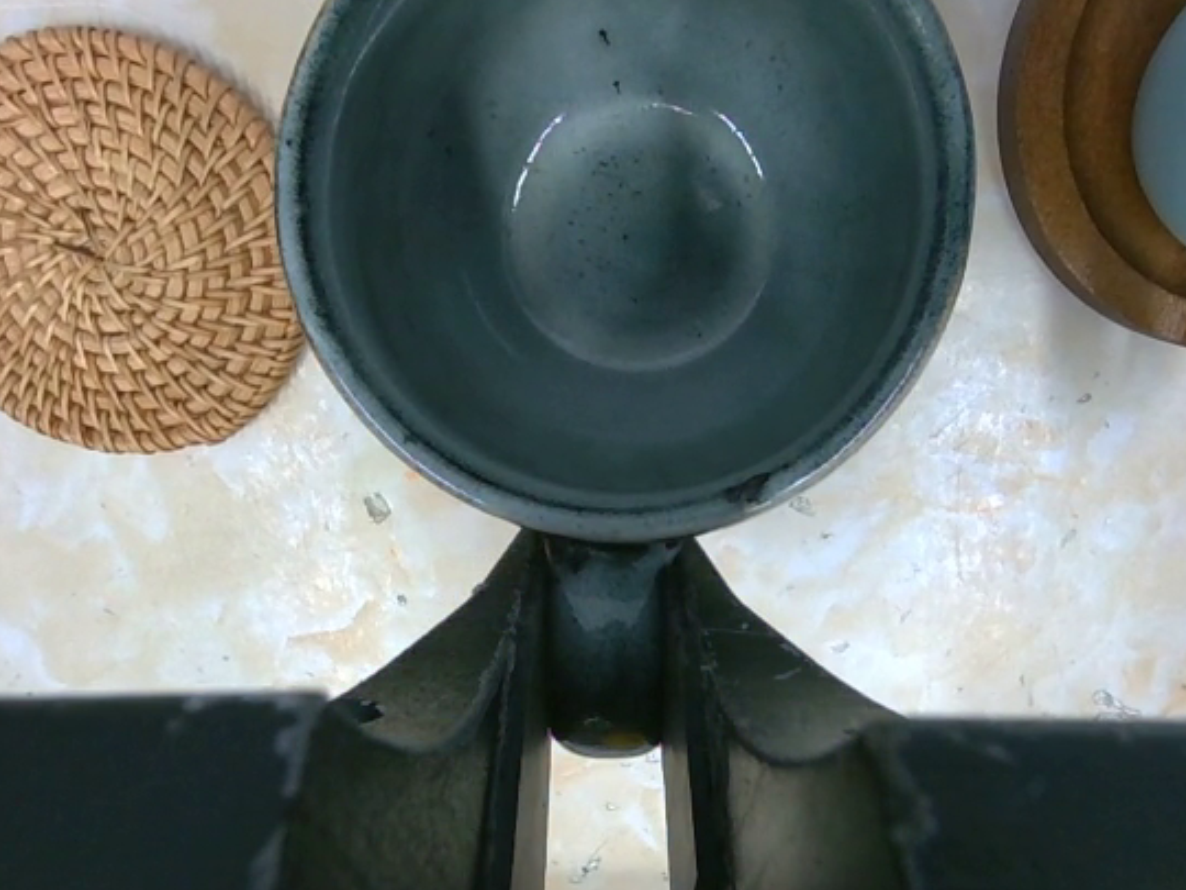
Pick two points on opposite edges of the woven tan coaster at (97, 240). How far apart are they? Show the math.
Physical size ≈ 9.7 cm
Edge pixels: (62, 27), (126, 450)
Size in the image = √((126 - 62)² + (450 - 27)²) = 428 px
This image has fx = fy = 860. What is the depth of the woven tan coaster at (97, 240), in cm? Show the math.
Distance = focal length × physical size / size in the image = 860 × 9.7 / 428 = 19.5 cm
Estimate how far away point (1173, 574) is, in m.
0.200
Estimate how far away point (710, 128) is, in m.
0.121
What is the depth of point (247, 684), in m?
0.228
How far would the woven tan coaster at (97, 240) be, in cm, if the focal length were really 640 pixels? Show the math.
Distance = focal length × physical size / size in the image = 640 × 9.7 / 428 = 14.5 cm
